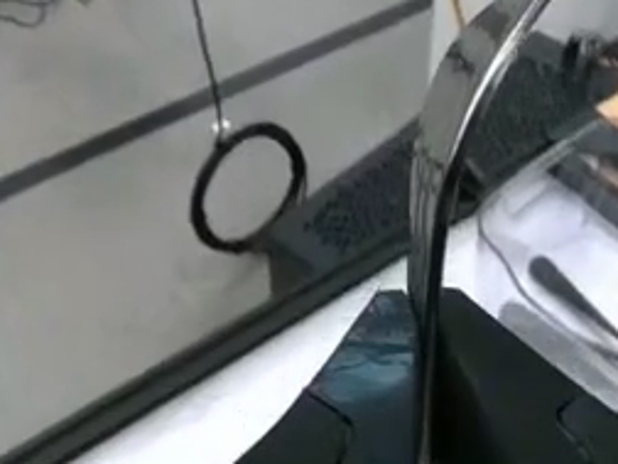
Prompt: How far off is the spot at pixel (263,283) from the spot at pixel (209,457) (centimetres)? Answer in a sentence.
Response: The distance of the spot at pixel (209,457) from the spot at pixel (263,283) is about 115.8 centimeters.

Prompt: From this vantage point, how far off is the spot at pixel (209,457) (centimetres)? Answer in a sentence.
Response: From the viewpoint of this photo, the spot at pixel (209,457) is 50.8 centimeters away.

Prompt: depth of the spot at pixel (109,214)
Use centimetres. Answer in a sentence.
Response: In this image, the depth of the spot at pixel (109,214) is roughly 180.2 centimeters.

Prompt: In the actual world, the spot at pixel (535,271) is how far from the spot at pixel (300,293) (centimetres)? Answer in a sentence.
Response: Taking depth into account, the spot at pixel (535,271) and the spot at pixel (300,293) are 17.7 centimeters apart.

